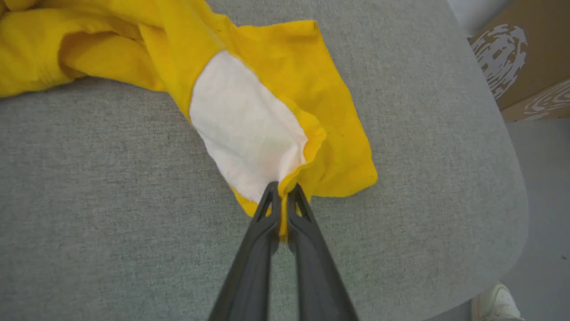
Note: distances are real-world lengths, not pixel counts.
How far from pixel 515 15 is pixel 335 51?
677 millimetres

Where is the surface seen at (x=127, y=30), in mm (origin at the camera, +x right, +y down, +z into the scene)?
(-89, -73, 122)

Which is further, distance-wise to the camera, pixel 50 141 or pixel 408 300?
pixel 408 300

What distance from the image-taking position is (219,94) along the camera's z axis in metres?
0.100

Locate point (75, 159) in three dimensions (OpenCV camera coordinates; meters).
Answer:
(-0.114, 0.000, 0.117)

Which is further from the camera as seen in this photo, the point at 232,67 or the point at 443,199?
the point at 443,199

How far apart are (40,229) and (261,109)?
0.426ft

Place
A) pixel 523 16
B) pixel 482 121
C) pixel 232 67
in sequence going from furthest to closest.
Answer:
pixel 523 16 → pixel 482 121 → pixel 232 67

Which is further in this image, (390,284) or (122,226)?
(390,284)

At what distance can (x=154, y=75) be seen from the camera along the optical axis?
0.429 feet

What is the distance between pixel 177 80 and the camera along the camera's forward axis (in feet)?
0.332

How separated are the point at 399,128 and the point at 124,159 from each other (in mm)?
189

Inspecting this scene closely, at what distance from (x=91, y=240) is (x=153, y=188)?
39 mm

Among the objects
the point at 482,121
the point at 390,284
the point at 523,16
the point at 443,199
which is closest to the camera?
the point at 390,284

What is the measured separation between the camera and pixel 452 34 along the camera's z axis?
0.226m

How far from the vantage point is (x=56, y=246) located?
10.8 centimetres

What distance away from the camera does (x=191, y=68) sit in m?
0.099

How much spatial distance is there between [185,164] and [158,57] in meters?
0.057

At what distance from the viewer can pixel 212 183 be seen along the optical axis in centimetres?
12.8

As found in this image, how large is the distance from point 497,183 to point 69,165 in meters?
0.314

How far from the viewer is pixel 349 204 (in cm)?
15.2

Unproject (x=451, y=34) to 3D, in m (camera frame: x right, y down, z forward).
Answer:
(0.177, -0.132, 0.225)

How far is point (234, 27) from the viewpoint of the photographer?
142 mm
